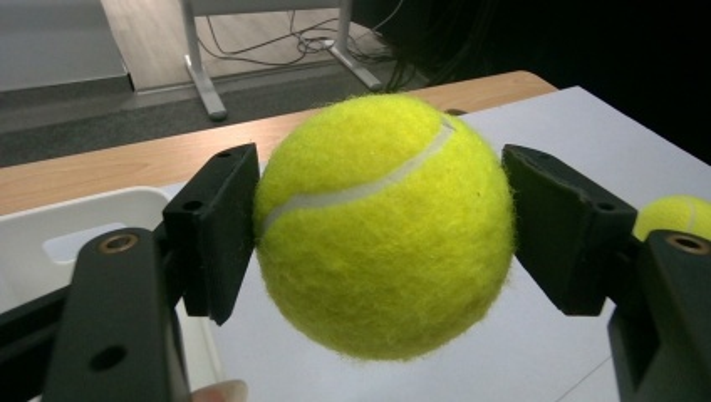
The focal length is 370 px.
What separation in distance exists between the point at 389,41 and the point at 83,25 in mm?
1631

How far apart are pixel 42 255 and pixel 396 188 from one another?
0.715 ft

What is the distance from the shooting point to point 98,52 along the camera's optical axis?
142.9 cm

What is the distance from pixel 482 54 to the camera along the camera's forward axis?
1533mm

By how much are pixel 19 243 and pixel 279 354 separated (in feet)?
0.51

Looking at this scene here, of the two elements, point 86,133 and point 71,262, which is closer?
point 71,262

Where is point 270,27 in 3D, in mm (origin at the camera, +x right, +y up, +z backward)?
(-529, 1088, -2266)

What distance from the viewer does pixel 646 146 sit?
51.0cm

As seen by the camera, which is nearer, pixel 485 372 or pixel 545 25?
pixel 485 372

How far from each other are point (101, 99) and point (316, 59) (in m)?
1.06

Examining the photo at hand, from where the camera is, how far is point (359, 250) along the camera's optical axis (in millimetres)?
74

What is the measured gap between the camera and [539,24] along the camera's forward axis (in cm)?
135.6

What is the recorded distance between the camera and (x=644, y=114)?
112.3 cm

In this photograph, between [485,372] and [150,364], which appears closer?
[150,364]

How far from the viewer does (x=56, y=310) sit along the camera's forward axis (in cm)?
6.6

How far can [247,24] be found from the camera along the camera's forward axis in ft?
7.33

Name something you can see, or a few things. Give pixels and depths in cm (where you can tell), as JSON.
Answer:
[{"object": "bin", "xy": [76, 233]}, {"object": "ball", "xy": [381, 226], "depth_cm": 7.4}]

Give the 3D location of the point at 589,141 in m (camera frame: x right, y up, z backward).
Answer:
(0.321, 0.082, -0.496)
